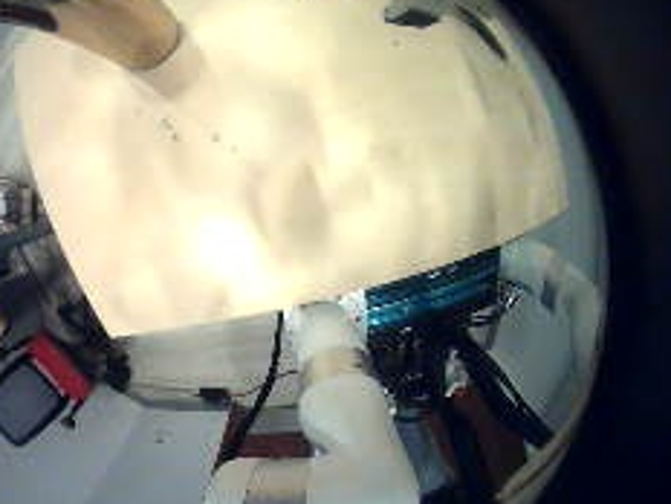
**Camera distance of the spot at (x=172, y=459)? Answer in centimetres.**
~73 centimetres

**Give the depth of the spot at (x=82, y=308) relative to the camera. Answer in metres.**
~0.72 metres

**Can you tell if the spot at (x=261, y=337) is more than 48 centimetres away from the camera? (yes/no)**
yes

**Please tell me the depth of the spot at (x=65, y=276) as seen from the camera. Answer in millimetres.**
~644 millimetres

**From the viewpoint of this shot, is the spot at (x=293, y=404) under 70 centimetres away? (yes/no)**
no

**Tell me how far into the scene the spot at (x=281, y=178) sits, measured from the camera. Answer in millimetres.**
~267 millimetres

